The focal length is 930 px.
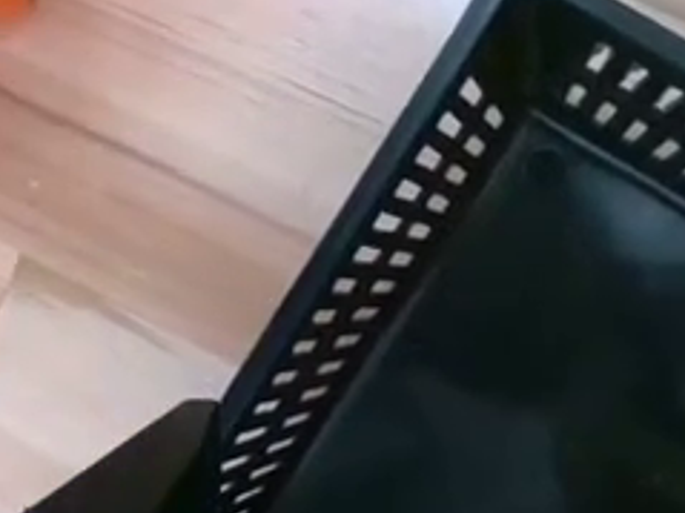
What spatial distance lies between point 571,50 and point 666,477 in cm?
9.8

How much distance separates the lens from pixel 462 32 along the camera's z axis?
0.496ft

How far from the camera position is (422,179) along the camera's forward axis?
0.562 ft

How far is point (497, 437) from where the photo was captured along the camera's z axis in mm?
209

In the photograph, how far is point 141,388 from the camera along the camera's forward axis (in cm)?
22.5

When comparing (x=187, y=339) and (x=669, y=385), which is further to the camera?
(x=187, y=339)

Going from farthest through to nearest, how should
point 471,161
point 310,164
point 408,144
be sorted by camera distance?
point 310,164 → point 471,161 → point 408,144

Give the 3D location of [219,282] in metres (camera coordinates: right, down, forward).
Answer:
(-0.029, 0.006, 0.220)

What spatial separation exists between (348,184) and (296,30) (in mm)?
37

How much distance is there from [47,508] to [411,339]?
14.1 centimetres

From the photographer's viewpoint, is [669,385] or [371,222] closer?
[371,222]

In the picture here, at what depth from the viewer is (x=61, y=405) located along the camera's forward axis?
22.9cm

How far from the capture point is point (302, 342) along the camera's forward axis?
0.171m

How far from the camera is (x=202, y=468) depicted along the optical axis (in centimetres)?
8.7

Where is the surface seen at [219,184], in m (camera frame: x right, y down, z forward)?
(-0.029, -0.017, 0.219)

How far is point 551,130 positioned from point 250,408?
89mm

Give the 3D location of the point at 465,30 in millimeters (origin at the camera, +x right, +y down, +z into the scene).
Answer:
(19, -36, 151)

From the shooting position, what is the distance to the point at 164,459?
86mm

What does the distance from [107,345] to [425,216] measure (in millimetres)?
89

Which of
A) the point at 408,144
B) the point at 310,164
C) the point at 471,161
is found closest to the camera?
the point at 408,144

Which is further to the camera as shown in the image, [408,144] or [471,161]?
[471,161]

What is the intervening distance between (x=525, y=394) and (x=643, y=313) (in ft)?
0.099

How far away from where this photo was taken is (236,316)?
220 mm
